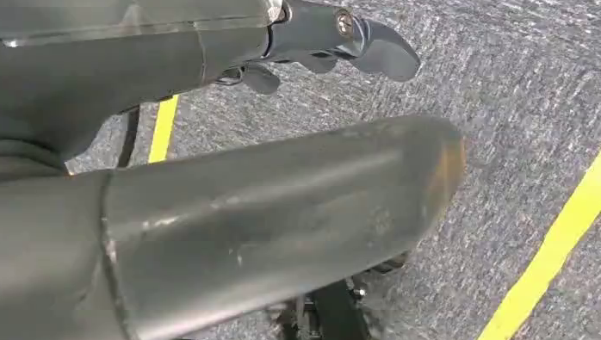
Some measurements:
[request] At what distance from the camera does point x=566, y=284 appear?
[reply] ~0.577 meters
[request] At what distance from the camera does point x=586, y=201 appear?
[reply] ~0.533 meters
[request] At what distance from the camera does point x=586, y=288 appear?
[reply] ~0.566 meters
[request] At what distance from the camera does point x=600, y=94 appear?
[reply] ~0.490 meters
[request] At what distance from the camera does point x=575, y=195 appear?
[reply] ~0.537 meters
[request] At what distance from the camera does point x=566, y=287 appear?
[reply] ~0.577 meters
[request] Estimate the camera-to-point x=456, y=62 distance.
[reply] ~0.555 meters
